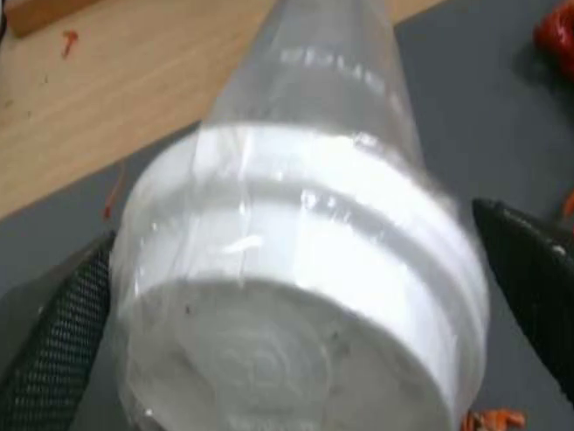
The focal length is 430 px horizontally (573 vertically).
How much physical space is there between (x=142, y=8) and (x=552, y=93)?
0.33 metres

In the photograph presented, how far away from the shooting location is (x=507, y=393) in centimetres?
15.4

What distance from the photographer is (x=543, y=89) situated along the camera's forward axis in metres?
0.23

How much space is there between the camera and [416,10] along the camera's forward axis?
30.1cm

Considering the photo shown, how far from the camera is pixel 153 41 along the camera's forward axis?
35.4 centimetres

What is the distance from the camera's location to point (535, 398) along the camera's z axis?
5.99 inches

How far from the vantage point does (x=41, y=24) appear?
384 mm

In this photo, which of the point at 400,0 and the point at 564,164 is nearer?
the point at 564,164

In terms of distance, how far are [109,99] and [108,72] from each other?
0.102ft

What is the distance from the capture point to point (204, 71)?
1.038ft

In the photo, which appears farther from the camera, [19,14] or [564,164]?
[19,14]

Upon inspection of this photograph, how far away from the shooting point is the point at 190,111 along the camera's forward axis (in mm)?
292

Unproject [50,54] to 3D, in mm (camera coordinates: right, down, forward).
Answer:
(-219, -111, 373)

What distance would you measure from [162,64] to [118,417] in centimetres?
22.2

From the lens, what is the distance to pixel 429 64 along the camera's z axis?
261 millimetres

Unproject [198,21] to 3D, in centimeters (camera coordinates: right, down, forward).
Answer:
(-7.6, -12.5, 35.6)

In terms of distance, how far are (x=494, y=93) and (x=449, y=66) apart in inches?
1.18

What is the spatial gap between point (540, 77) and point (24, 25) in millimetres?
419

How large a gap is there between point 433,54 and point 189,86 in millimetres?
169

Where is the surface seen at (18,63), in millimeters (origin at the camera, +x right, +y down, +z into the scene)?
(-251, -107, 375)
